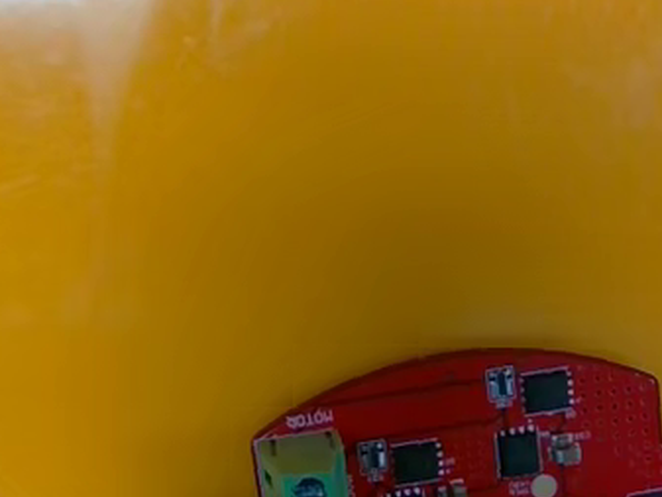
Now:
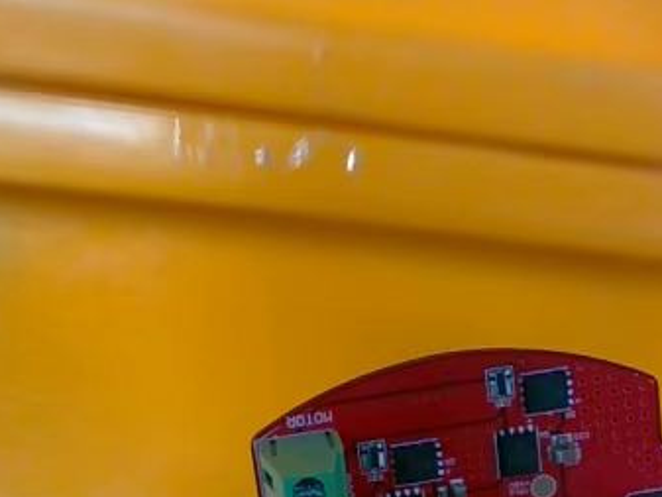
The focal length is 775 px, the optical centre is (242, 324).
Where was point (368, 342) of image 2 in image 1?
[320, 84]
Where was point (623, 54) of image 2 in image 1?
out of view
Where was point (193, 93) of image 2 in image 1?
out of view
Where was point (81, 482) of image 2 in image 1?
out of view
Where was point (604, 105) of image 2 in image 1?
out of view
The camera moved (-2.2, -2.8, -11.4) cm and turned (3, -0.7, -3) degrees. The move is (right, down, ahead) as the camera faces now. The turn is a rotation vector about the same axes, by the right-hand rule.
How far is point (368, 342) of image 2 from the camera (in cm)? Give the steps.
In image 1: (320, 84)
Lens distortion: small
Without the rotation = (320, 84) rotated by (-3, 0.7, 3) degrees = (340, 132)
Disparity in y = 132 - 342 = -210 px
Pixels from centre = 132 - 324 = -192 px
Depth = (focal length · move down - pixels from centre · move ahead) / disparity = (775 · (-2.8) - (-192) · (-11.4)) / (-210) = (-2170 - 2188.8) / (-210) = -4358.8 / (-210) = 20.8 cm
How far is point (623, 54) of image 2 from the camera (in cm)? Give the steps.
In image 1: out of view, so can't triangulate
Depth by eye ≈ 19.1 cm
